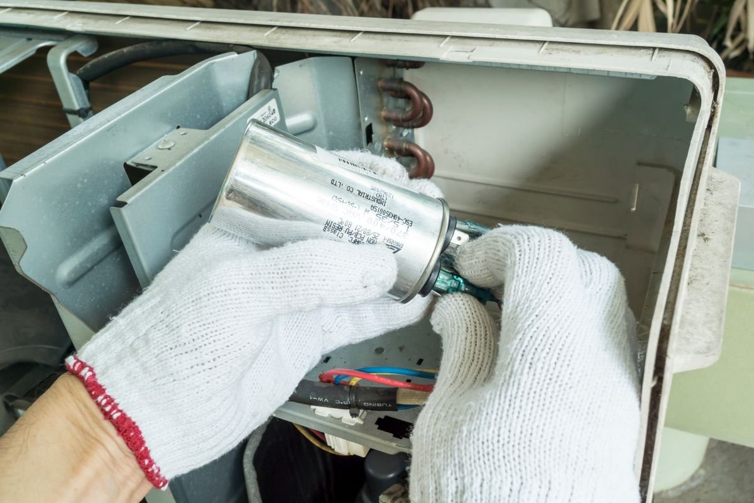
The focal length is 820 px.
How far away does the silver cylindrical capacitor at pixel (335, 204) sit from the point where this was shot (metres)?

0.381 m.

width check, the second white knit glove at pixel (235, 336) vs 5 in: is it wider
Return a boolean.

False

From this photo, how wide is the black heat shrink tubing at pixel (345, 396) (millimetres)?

11 mm.

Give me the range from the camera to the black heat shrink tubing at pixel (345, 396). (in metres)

0.417 m.

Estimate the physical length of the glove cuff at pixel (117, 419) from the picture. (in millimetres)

73 mm.

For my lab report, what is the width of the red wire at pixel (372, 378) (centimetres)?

0.3 cm.

